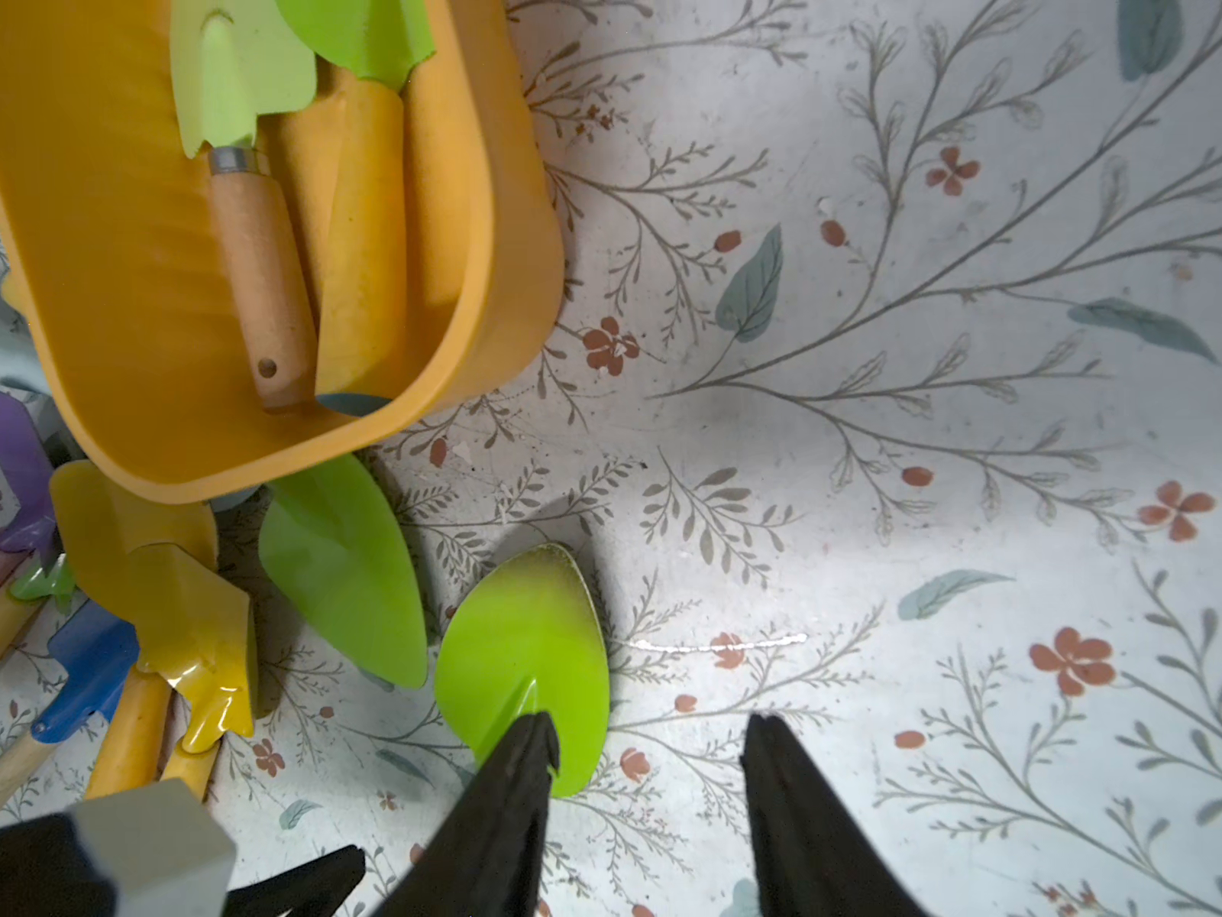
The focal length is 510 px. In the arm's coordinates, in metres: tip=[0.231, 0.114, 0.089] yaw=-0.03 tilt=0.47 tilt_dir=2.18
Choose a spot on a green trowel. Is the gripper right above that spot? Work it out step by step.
Green trowel: pixel (525, 660)
Where the gripper would land: (726, 585)
Offset right in the picture: about -0.069 m
Offset up in the picture: about -0.029 m
Picture right, in the arm's axes = (cos(yaw), sin(yaw)) = (cos(-0.03), sin(-0.03)) = (1.000, -0.030)
Picture up, in the arm's axes = (-sin(yaw), cos(yaw)) = (0.030, 1.000)
Move = offset right * picture right + offset up * picture up = -0.069 * (1.000, -0.030) + (-0.029) * (0.030, 1.000) = (-0.070, -0.027) m
New position = tip + move = (0.231, 0.114) + (-0.070, -0.027) = (0.161, 0.087) m
Length of the move = sqrt((-0.070)^2 + (-0.027)^2) = 0.075 m
Lined up (within 0.02 m)? 0.075 >= 0.02, so no
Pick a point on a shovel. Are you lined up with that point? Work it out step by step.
Shovel: pixel (97, 647)
Where the gripper would land: (726, 585)
Offset right in the picture: about -0.318 m
Offset up in the picture: about -0.063 m
Picture right, in the arm's axes = (cos(yaw), sin(yaw)) = (cos(-0.03), sin(-0.03)) = (1.000, -0.030)
Picture up, in the arm's axes = (-sin(yaw), cos(yaw)) = (0.030, 1.000)
Move = offset right * picture right + offset up * picture up = -0.318 * (1.000, -0.030) + (-0.063) * (0.030, 1.000) = (-0.320, -0.053) m
New position = tip + move = (0.231, 0.114) + (-0.320, -0.053) = (-0.089, 0.061) m
Length of the move = sqrt((-0.320)^2 + (-0.053)^2) = 0.324 m
Lined up (within 0.02 m)? 0.324 >= 0.02, so no
